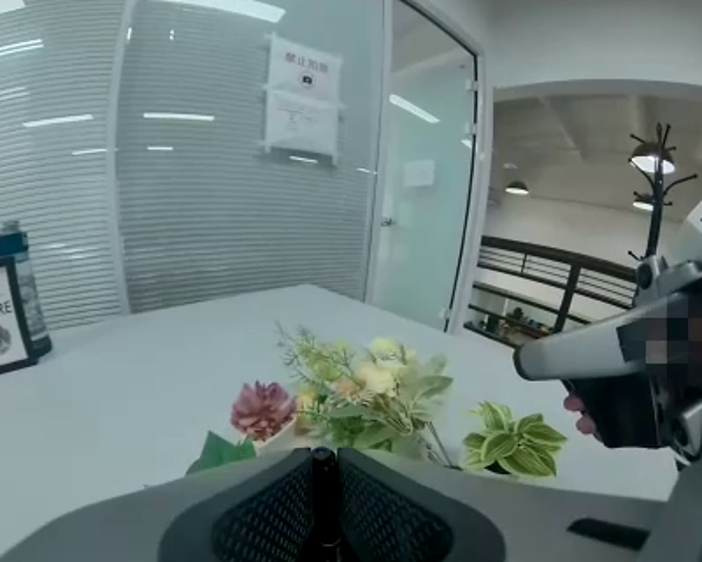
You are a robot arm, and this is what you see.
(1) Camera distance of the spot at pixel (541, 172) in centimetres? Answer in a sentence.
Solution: From the lens, the spot at pixel (541, 172) is about 459.8 cm away.
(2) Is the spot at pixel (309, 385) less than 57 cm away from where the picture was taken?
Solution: Yes
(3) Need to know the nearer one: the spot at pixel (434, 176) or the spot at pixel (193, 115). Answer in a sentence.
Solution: Of the spot at pixel (434, 176) and the spot at pixel (193, 115), the one in front from the camera's view is the spot at pixel (193, 115).
